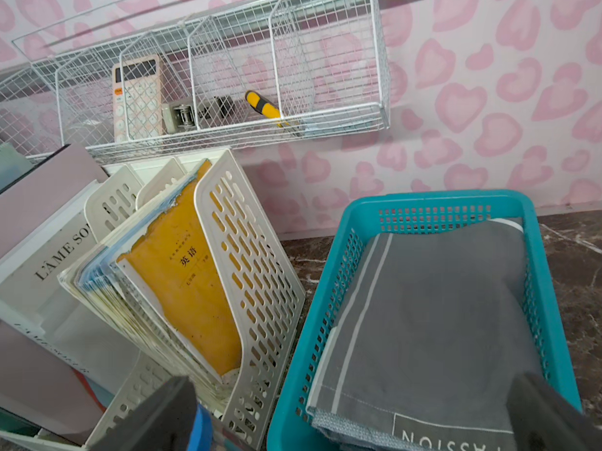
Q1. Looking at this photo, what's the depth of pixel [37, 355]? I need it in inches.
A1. It's roughly 16.5 inches from the lens.

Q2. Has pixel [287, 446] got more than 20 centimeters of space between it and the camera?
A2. yes

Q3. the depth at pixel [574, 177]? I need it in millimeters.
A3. Approximately 480 millimeters.

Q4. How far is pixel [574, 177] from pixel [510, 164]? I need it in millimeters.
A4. About 106 millimeters apart.

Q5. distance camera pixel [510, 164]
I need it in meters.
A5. I'd estimate 0.499 meters.

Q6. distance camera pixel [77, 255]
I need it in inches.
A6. About 16.3 inches from the camera.

